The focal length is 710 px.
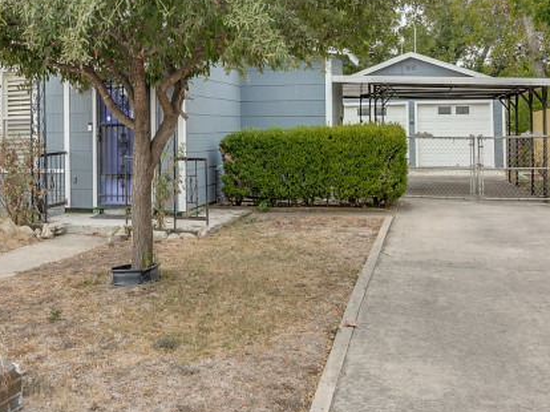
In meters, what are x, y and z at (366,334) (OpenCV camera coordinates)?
(0.62, 0.91, 5.64)

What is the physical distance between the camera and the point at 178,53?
19.4 feet

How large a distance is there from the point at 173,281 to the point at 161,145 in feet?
4.40

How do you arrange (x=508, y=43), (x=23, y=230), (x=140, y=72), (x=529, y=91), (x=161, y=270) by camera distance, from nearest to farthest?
(x=140, y=72), (x=161, y=270), (x=23, y=230), (x=529, y=91), (x=508, y=43)

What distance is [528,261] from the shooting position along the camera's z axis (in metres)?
8.72

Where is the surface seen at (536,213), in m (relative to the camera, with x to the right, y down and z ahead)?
(4.26, 0.03, 13.21)

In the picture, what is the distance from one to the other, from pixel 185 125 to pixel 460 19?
876 inches

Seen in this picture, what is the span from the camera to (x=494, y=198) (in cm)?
1571

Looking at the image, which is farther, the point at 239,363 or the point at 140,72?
the point at 140,72

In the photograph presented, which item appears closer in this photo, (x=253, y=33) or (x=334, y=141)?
(x=253, y=33)

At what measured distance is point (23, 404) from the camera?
3.87 metres

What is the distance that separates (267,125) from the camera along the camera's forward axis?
46.1ft

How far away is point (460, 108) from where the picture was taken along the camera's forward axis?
26347 millimetres

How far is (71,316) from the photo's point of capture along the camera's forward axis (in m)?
5.62

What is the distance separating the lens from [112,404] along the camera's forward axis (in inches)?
156

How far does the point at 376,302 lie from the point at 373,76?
386 inches

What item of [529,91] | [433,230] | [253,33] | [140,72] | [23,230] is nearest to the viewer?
[253,33]

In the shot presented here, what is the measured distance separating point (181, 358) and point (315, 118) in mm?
9457

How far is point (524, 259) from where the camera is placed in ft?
28.9

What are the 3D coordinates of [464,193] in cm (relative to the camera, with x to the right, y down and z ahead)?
(404, -37, 1697)

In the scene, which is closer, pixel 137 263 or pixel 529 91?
pixel 137 263

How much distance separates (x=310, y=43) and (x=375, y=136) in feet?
20.7

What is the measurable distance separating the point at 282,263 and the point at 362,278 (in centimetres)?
98
